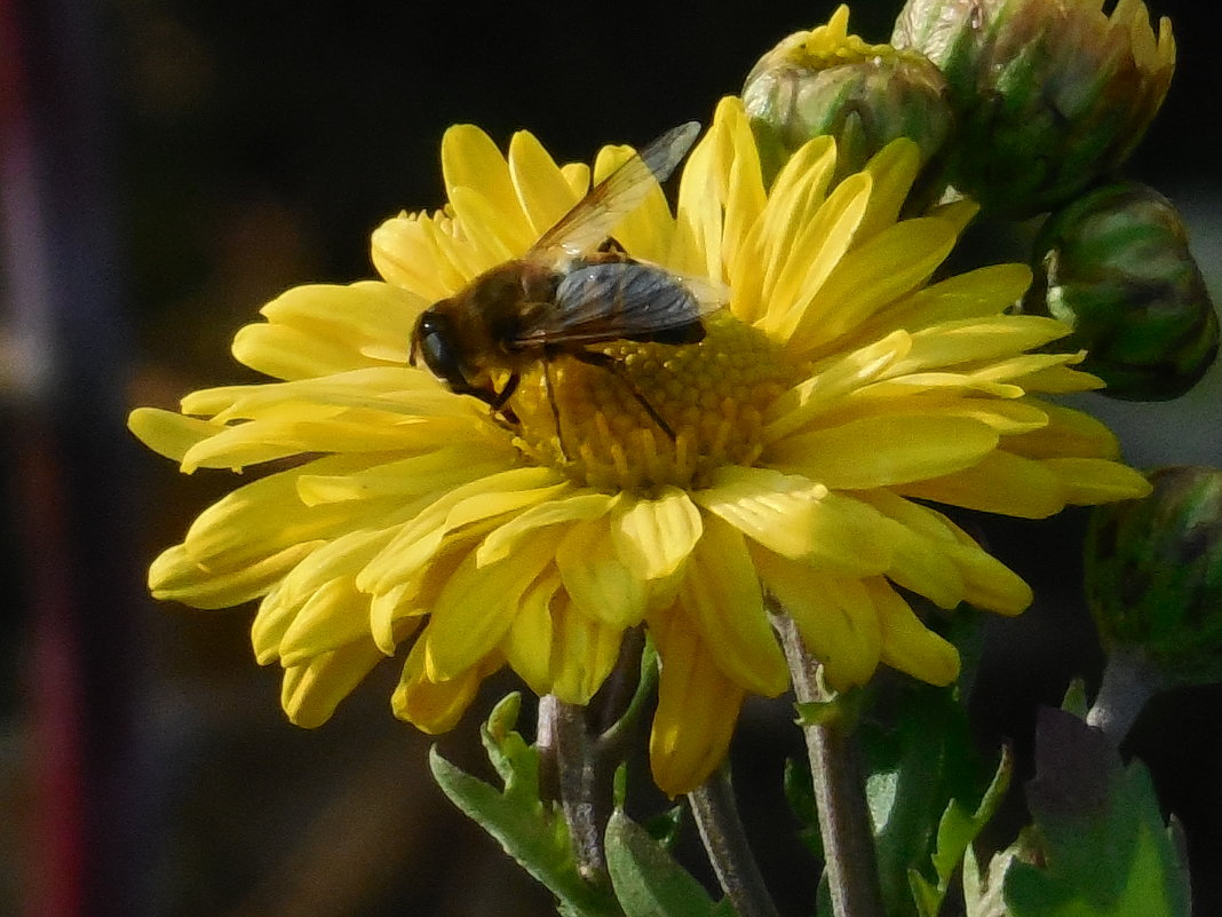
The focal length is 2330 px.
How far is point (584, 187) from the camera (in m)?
0.124
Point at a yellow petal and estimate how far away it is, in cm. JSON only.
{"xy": [883, 451], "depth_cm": 10.2}
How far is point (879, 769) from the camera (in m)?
0.115
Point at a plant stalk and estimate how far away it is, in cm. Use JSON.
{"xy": [577, 783], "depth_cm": 11.1}
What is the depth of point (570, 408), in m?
0.114
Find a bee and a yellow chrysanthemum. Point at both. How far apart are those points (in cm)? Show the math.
Bee: pixel (566, 298), depth ≈ 11.5 cm
Yellow chrysanthemum: pixel (623, 489), depth ≈ 11.2 cm
Gap in the image plane ≈ 1.0 cm
Depth gap = 11.5 − 11.2 = 0.3 cm
Distance = √(gap in the image plane² + depth gap²) = √(1.0² + 0.3²) = 1.0 cm
